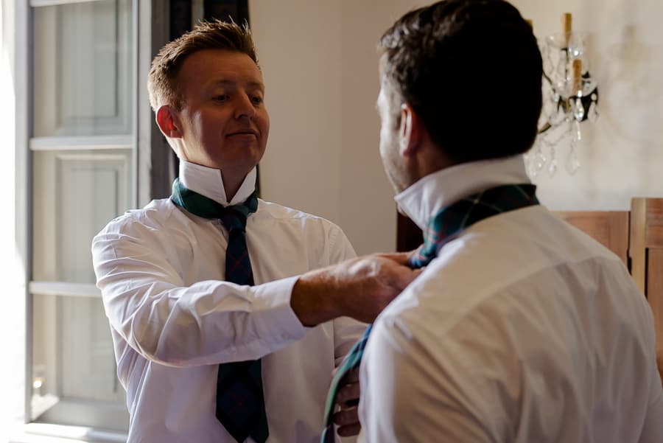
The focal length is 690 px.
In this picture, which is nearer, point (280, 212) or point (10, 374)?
point (280, 212)

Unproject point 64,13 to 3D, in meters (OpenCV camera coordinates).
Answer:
(-1.12, -0.87, 2.90)

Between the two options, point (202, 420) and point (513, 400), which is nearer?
point (513, 400)

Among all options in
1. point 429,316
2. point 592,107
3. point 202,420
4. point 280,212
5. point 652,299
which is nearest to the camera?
point 429,316

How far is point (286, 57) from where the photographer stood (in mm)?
3396

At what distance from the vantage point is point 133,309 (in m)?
1.31

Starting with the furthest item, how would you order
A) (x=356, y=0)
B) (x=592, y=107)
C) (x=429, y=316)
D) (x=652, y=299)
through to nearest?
(x=356, y=0) > (x=592, y=107) > (x=652, y=299) > (x=429, y=316)

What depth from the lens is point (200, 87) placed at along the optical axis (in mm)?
1614

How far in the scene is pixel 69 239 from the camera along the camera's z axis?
2.91 metres

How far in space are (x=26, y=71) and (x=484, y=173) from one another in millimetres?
2513

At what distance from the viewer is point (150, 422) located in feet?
4.68

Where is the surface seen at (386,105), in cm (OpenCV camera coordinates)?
(7, -15, 91)

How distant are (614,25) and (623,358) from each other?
99.0 inches

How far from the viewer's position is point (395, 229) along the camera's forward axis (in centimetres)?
357

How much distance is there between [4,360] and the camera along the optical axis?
2863mm

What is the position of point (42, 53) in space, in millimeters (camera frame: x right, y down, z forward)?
(-1207, -701, 2895)

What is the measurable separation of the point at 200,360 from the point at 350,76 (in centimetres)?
267

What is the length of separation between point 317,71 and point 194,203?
7.00 feet

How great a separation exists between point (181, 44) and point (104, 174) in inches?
54.5

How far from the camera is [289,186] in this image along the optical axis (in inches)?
134

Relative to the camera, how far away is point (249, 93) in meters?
1.65

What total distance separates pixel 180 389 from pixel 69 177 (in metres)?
1.75

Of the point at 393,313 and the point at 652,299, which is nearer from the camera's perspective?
the point at 393,313
